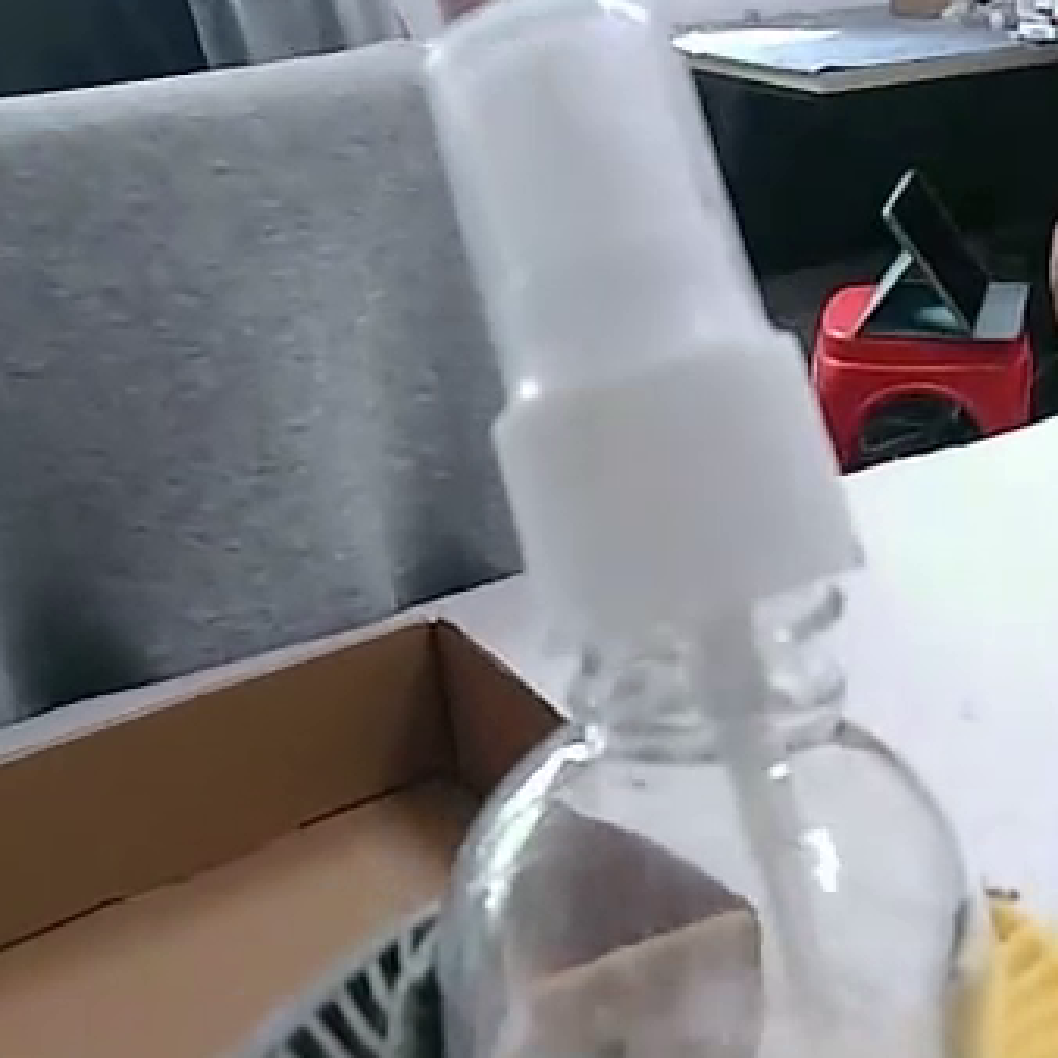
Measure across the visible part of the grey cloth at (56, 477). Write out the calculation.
Real size ≈ 19.4 cm
Edges: (13, 101), (81, 695)
Size in pixels = √((81 - 13)² + (695 - 101)²) = 598 px
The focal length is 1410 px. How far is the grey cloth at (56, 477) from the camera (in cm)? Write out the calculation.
Distance from the camera = focal length × real size / size in pixels = 1410 × 19.4 / 598 = 45.7 cm
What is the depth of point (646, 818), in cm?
10.2
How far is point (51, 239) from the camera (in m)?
0.424
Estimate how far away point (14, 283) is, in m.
0.425
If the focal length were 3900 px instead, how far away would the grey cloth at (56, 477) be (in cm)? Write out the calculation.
Distance from the camera = focal length × real size / size in pixels = 3900 × 19.4 / 598 = 126.5 cm
